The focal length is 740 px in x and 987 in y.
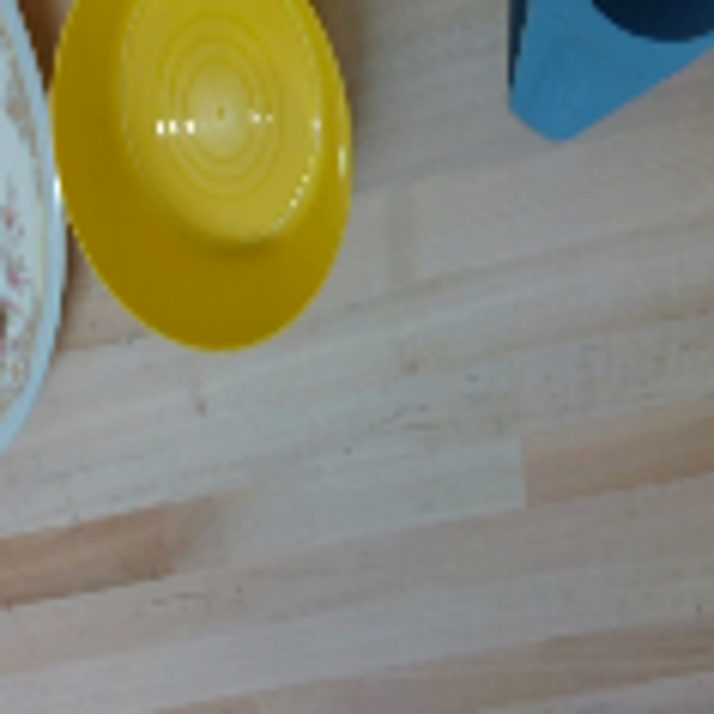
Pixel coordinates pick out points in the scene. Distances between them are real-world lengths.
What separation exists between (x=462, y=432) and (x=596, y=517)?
8.3 centimetres

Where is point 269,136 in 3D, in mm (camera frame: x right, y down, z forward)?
(-41, -77, 348)

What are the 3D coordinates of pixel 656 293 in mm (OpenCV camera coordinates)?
(143, -23, 357)

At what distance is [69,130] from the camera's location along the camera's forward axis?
33.2 cm

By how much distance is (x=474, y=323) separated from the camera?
365mm

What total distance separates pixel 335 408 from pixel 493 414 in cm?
8.1

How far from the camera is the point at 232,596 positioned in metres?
0.43

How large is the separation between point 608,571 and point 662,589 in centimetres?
3.2

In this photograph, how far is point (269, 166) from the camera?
0.35 metres

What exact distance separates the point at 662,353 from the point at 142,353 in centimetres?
25.8

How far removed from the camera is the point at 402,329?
367mm

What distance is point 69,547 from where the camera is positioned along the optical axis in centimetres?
41.9

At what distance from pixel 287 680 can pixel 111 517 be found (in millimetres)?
126

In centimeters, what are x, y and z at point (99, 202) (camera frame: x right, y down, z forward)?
(-11.7, -5.3, 34.4)

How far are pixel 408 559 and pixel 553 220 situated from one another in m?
0.16

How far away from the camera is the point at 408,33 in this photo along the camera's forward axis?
0.32 m

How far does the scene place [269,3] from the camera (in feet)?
1.08

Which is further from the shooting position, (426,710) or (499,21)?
(426,710)

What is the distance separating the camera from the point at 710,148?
33.3 centimetres
